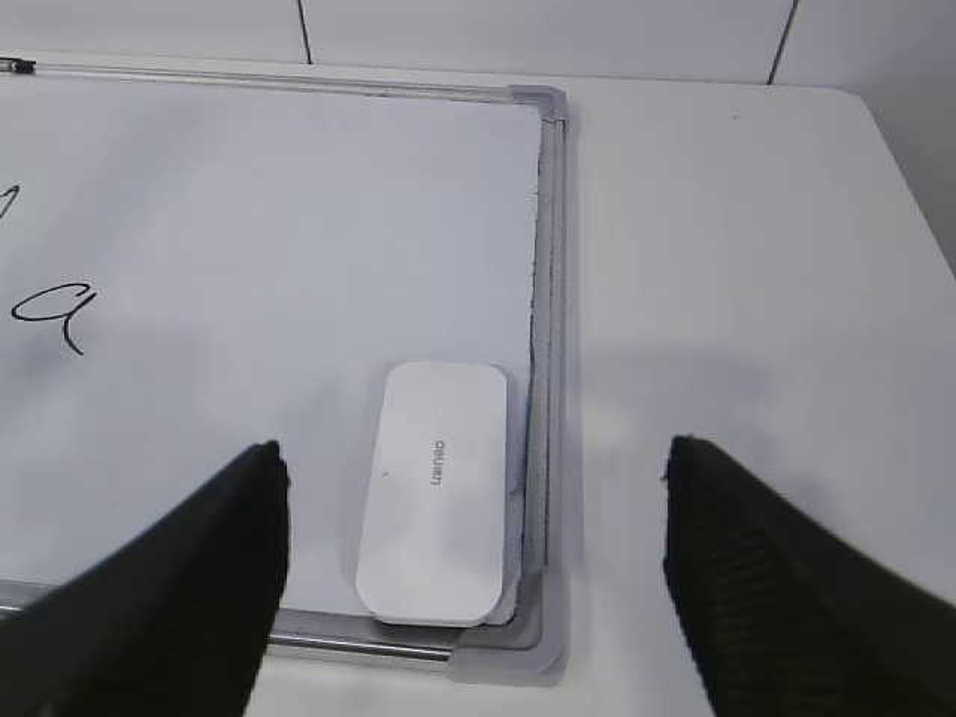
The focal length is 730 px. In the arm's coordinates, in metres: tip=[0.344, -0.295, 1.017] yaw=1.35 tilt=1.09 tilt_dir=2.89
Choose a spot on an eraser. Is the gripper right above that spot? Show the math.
Eraser: at (436, 490)
Spot straight below the gripper: below the image
Offset right in the image ≈ -0.001 m
Offset up in the image ≈ 0.101 m
Image right, in the arm's axes = (cos(yaw), sin(yaw)) = (cos(1.35), sin(1.35)) = (0.219, 0.976)
Image up, in the arm's axes = (-sin(yaw), cos(yaw)) = (-0.976, 0.219)
Move = offset right × image right + offset up × image up = -0.001 × (0.219, 0.976) + 0.101 × (-0.976, 0.219) = (-0.099, 0.021) m
Target = tip + move = (0.344, -0.295) + (-0.099, 0.021) = (0.245, -0.274) m
Length of the move = √((-0.099)² + 0.021²) = 0.101 m
Lined up (within 0.02 m)? 0.101 ≥ 0.02, so no
